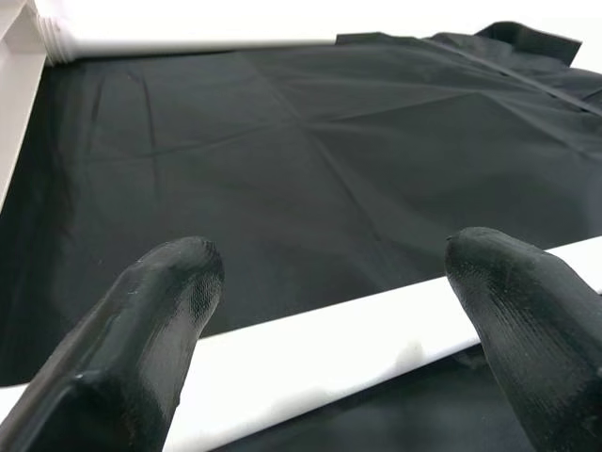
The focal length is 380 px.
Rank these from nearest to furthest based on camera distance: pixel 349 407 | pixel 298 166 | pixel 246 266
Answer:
pixel 349 407 → pixel 246 266 → pixel 298 166

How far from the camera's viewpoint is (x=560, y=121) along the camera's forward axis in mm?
395

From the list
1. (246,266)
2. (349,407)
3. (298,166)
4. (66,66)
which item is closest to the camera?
(349,407)

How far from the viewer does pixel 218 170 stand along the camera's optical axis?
283mm

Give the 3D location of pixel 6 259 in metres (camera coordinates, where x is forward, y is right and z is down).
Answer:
(0.204, -0.161, 0.019)

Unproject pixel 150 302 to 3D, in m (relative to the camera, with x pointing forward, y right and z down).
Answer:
(0.065, -0.026, 0.013)

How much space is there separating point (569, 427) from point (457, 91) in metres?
0.447

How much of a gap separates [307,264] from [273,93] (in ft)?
0.853

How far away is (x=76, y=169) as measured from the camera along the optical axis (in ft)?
0.907

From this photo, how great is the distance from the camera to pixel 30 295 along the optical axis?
186mm

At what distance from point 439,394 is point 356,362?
0.037m

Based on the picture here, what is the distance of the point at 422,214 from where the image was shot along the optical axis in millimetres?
251

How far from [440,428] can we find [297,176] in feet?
0.611

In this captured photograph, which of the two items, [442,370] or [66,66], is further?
[66,66]

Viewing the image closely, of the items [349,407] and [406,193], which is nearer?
[349,407]

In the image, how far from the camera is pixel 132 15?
1.615ft

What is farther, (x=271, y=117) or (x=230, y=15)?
(x=230, y=15)

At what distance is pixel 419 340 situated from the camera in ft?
0.518

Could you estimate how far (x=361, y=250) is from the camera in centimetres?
21.9

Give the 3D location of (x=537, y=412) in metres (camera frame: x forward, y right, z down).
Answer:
(0.067, 0.041, 0.033)

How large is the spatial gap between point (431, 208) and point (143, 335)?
22.6 centimetres

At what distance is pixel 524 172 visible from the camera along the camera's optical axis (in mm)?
301

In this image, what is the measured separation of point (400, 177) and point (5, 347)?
0.252 m
